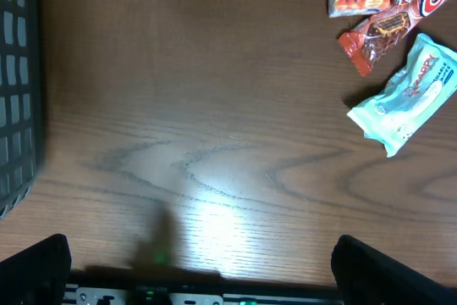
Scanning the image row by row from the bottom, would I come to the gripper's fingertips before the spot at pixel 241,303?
no
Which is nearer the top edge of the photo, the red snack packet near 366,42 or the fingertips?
the red snack packet near 366,42
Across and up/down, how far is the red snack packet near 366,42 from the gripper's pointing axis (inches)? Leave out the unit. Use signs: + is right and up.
7.1, 2.0
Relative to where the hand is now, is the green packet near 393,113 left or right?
right
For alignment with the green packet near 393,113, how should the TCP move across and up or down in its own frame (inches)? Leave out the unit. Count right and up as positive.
8.3, -0.8
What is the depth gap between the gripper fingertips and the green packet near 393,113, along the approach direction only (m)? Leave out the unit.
0.215
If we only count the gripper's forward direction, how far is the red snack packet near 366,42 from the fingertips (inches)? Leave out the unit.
9.8
